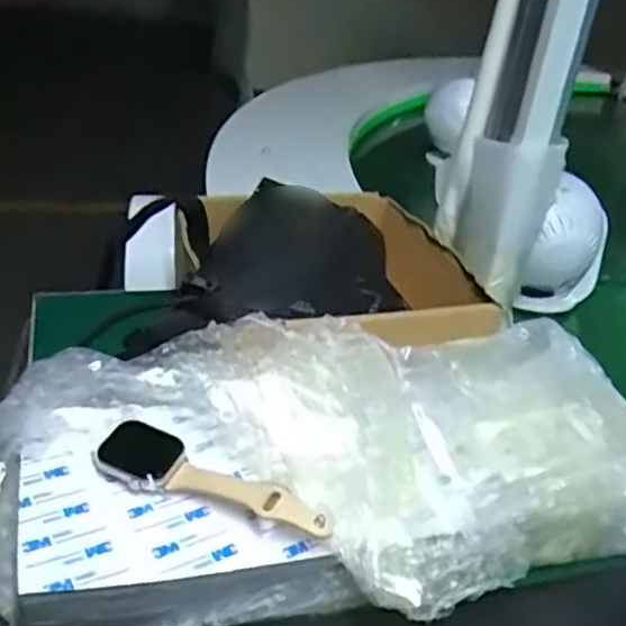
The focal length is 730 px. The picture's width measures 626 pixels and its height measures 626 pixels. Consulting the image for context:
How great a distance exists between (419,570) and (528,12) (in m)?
0.404

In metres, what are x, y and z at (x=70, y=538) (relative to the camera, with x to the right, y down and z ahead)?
(-0.115, 0.107, 0.349)

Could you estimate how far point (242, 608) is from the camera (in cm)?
35.8

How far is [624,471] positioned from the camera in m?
0.393

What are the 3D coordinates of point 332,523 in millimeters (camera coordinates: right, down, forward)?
(9, 103, 364)

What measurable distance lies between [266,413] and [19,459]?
131 mm

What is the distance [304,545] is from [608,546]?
180mm

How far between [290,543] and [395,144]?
1.152 m

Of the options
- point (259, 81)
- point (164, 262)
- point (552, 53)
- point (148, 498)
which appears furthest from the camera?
point (259, 81)

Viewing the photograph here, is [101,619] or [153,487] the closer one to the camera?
[101,619]

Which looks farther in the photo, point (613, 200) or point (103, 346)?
point (613, 200)

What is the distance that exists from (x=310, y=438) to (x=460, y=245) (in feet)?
0.915

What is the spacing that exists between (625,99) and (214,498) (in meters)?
1.805

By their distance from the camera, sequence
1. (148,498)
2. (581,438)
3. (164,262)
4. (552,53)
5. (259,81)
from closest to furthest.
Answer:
(148,498) < (581,438) < (552,53) < (164,262) < (259,81)

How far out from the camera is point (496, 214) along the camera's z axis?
57.2cm

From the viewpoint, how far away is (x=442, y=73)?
1342mm

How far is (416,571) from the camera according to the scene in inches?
13.90

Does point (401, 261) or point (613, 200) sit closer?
point (401, 261)

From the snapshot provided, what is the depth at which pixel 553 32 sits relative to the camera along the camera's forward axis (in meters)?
0.504

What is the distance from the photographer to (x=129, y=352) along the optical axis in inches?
17.54

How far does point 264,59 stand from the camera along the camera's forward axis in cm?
121.6

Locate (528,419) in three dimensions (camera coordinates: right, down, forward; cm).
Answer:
(12.6, 6.2, 43.2)

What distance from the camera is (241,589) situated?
1.165ft
